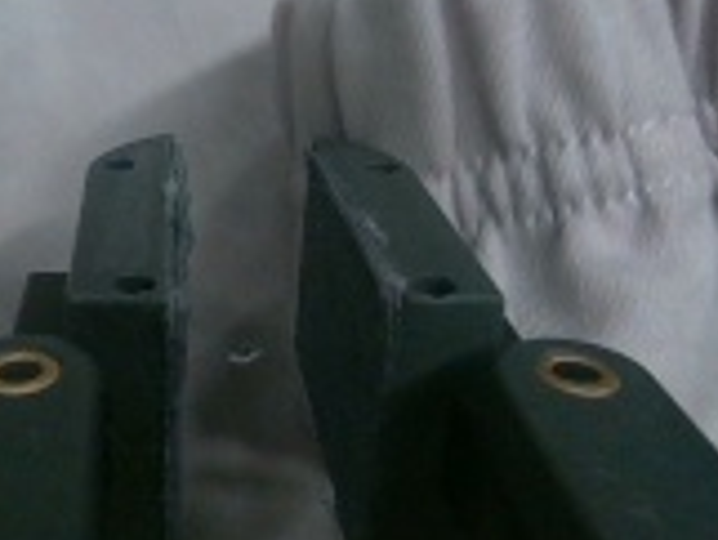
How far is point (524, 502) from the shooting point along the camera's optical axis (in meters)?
0.069

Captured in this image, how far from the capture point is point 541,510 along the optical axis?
6.7 centimetres

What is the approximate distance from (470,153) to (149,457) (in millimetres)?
59

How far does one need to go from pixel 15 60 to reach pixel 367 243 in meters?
0.086

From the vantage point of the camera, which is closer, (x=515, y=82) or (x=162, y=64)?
(x=515, y=82)

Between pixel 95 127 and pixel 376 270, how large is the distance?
0.072 metres

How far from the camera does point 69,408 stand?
6.6 centimetres

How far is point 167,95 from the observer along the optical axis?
0.481 feet

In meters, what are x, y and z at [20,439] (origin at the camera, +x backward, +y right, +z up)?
(-0.063, -0.023, -0.011)

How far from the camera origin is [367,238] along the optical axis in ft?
0.274

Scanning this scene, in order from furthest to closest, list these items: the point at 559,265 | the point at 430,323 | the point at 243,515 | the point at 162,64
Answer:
1. the point at 162,64
2. the point at 559,265
3. the point at 243,515
4. the point at 430,323

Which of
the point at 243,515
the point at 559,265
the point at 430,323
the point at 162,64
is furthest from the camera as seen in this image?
the point at 162,64

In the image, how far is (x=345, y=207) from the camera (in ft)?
0.290

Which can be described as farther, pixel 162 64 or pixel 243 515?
pixel 162 64

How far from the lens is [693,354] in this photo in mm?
135

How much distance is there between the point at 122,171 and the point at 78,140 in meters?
0.043

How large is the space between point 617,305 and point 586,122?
0.073ft

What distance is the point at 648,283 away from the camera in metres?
0.127

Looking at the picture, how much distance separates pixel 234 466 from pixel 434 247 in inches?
1.44

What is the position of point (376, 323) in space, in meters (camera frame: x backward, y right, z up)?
(-0.079, 0.001, -0.004)

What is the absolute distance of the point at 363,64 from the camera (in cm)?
12.1

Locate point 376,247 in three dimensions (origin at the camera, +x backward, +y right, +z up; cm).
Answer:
(-8.2, 0.1, 0.2)
